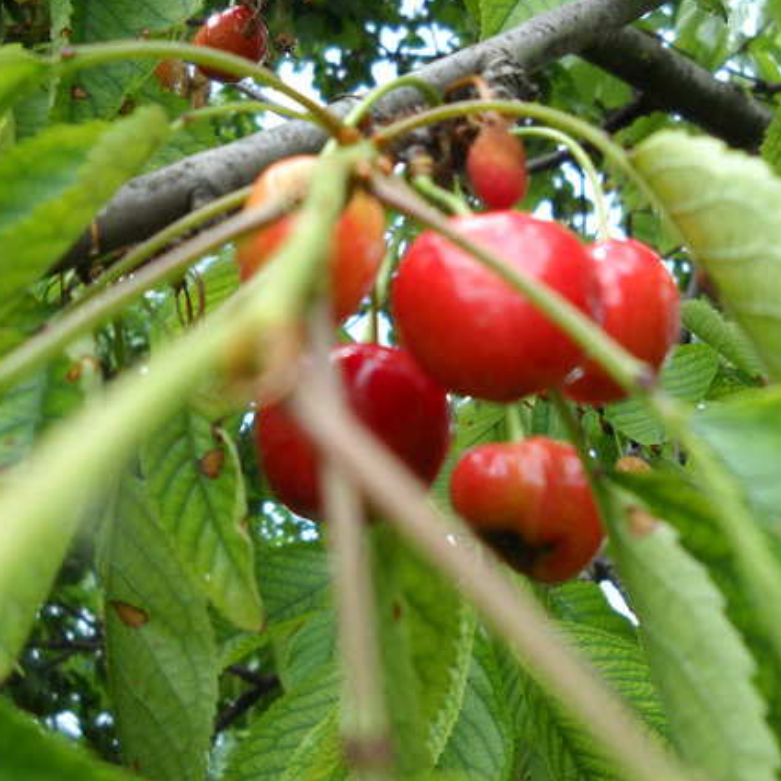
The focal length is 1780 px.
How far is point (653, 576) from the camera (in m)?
0.157
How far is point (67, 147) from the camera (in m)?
0.173
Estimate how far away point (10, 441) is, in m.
0.180
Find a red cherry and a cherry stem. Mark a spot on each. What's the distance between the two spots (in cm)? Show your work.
Red cherry: pixel (489, 307), depth ≈ 16.5 cm
Cherry stem: pixel (351, 594), depth ≈ 12.5 cm
Offset in the image plane ≈ 2.5 cm
Depth offset = 16.5 - 12.5 = 4.0 cm
Distance = √(offset in the image plane² + depth offset²) = √(2.5² + 4.0²) = 4.7 cm
